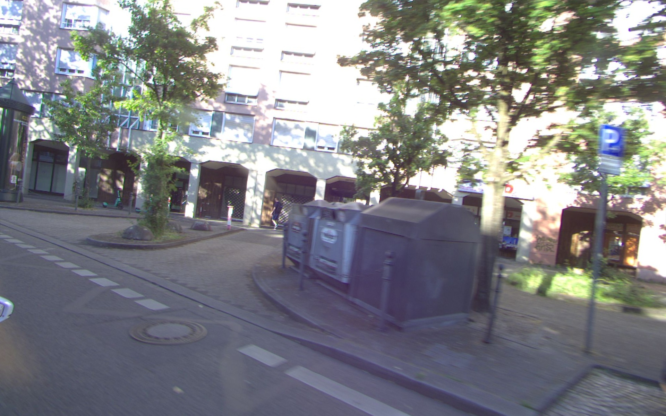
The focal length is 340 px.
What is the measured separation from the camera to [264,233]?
17.9 meters

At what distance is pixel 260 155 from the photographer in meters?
19.9

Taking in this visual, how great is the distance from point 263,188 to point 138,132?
8.34 m

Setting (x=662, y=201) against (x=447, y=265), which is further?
(x=662, y=201)

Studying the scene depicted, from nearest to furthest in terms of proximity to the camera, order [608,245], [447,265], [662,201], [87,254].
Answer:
[447,265]
[87,254]
[662,201]
[608,245]

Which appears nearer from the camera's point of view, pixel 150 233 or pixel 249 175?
pixel 150 233

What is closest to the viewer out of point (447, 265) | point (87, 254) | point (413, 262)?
point (413, 262)

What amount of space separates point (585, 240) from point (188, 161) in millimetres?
24260

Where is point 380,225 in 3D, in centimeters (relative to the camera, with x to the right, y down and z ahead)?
(69, 11, 511)

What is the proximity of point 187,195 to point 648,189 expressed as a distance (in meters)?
26.8

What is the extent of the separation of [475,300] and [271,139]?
1613cm

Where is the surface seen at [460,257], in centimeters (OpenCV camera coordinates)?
(191, 59, 521)

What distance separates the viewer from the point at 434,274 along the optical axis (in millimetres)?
4899

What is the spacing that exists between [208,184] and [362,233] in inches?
770

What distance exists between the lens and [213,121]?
66.5 ft

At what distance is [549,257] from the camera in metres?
18.6

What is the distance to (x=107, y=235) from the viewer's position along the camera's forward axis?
34.6ft

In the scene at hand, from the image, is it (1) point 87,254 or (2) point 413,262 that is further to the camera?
(1) point 87,254

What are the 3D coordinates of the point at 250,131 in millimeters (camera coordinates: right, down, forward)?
(-4967, -4889, 20177)

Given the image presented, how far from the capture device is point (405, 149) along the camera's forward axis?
12.9 metres

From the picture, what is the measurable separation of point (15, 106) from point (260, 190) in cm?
1140

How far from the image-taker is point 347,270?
18.9 ft

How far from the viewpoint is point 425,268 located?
15.7 ft
